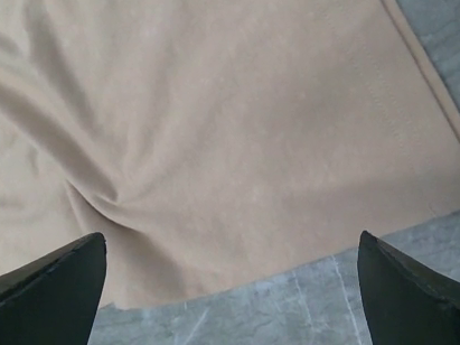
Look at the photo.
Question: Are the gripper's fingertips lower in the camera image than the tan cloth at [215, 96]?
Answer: Yes.

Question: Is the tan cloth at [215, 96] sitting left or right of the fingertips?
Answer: Should be left.

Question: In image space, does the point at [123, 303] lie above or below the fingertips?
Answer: The point at [123, 303] appears below the fingertips in the frame.

